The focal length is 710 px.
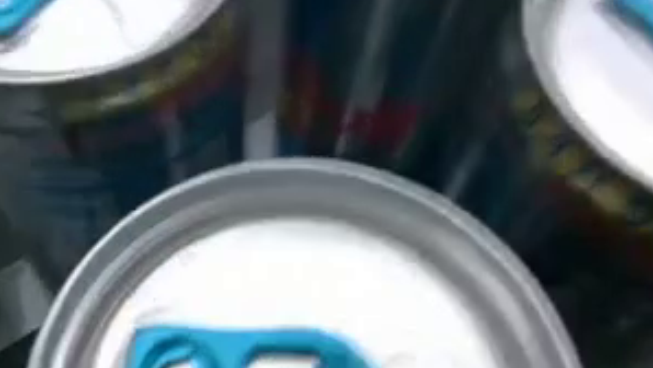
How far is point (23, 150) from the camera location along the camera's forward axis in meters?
0.091

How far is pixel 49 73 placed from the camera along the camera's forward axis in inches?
3.24

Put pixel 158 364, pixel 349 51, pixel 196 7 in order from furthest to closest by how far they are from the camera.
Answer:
pixel 349 51
pixel 196 7
pixel 158 364

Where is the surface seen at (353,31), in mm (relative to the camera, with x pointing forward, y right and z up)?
(122, 4, 25)

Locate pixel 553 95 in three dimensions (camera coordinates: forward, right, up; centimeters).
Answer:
(8.6, 2.5, 1.0)

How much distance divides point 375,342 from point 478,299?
1.2 centimetres

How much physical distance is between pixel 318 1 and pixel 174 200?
0.060 m

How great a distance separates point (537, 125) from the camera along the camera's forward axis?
0.296 feet

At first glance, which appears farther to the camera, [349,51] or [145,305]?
[349,51]

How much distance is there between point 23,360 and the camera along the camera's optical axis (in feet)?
0.246

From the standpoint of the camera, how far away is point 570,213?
0.302ft

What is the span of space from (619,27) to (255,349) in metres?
0.061

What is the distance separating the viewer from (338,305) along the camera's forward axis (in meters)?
0.073

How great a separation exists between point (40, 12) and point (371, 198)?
0.161 feet

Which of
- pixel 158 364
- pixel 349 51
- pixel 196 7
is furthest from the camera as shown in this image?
pixel 349 51

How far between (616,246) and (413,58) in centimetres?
4.6

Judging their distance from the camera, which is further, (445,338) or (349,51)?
(349,51)

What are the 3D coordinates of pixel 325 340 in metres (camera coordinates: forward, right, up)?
(0.068, 0.000, -0.015)

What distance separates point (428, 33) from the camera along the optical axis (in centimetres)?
11.6

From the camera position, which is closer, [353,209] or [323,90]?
[353,209]

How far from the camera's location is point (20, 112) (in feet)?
0.279

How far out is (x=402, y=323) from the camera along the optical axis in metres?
0.073
